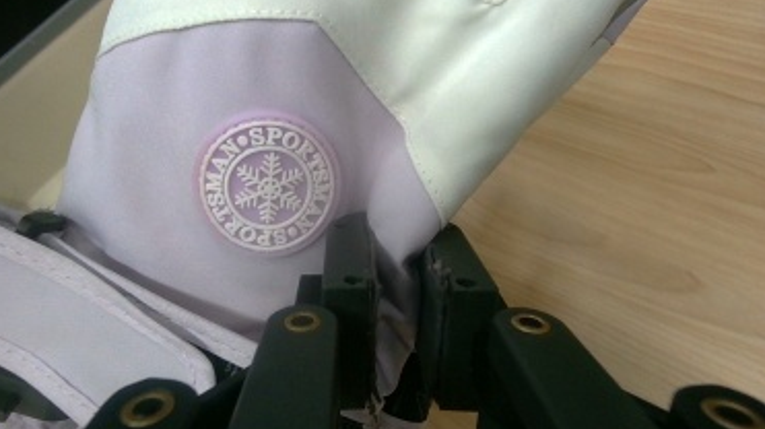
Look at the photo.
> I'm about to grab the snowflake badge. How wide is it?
2.7 cm
